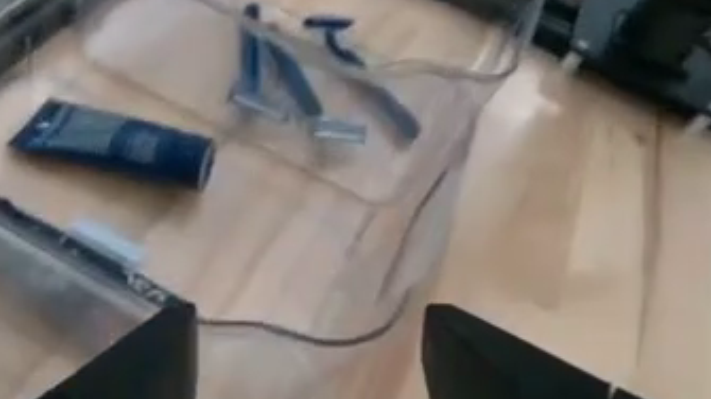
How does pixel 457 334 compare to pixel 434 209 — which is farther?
pixel 434 209

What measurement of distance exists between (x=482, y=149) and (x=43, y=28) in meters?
0.290

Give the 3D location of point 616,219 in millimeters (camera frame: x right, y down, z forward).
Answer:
(165, 13, 470)

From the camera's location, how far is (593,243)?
446 mm

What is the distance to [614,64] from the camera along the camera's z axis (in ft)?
1.871

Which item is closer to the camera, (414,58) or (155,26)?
(155,26)

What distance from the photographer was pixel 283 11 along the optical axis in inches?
19.70

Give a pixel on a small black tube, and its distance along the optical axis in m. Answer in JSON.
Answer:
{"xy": [115, 145], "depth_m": 0.336}

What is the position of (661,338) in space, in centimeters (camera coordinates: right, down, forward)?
(16.8, 7.8, 41.0)

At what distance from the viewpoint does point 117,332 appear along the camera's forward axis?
0.284 m

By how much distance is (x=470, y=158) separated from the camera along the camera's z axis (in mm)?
463

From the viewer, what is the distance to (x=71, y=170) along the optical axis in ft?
1.128

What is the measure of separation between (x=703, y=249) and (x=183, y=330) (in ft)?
1.506

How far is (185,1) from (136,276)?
0.240m

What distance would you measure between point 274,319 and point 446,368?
0.237 meters

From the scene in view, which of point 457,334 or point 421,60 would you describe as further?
point 421,60

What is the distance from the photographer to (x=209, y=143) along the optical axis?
0.345 metres

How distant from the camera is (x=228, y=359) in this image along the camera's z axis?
0.305 m

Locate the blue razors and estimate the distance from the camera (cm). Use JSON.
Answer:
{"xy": [296, 75], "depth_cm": 44.5}
